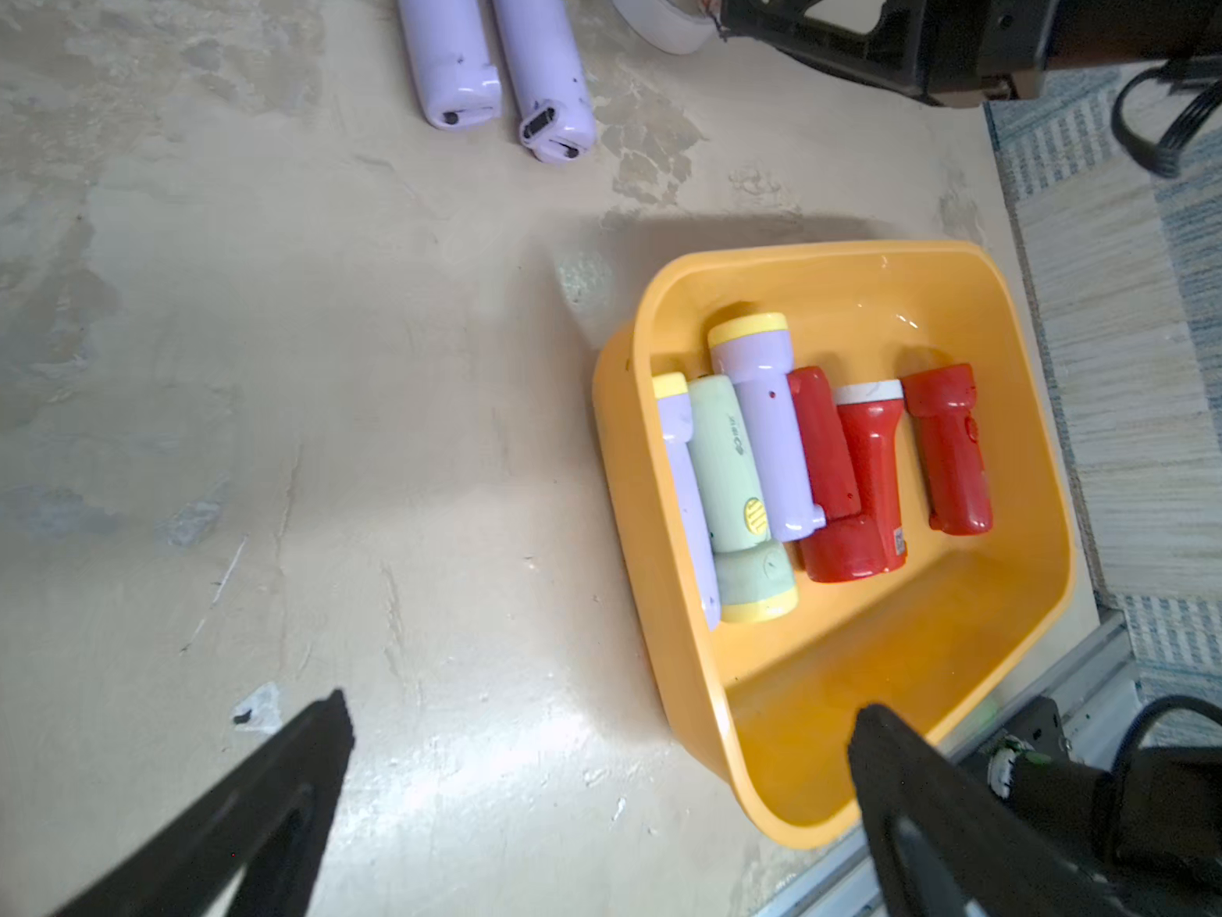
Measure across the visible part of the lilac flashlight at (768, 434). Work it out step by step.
Actual size ≈ 11.8 cm
Edges: (744, 316), (790, 540)
Size in pixels = √((790 - 744)² + (540 - 316)²) = 229 px
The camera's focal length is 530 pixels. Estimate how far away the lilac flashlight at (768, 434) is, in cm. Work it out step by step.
Depth = focal length × actual size / size in pixels = 530 × 11.8 / 229 = 27.3 cm
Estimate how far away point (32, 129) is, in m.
0.188
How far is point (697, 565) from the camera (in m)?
0.251
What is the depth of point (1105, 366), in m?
0.576
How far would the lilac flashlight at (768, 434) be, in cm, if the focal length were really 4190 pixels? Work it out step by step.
Depth = focal length × actual size / size in pixels = 4190 × 11.8 / 229 = 215.9 cm
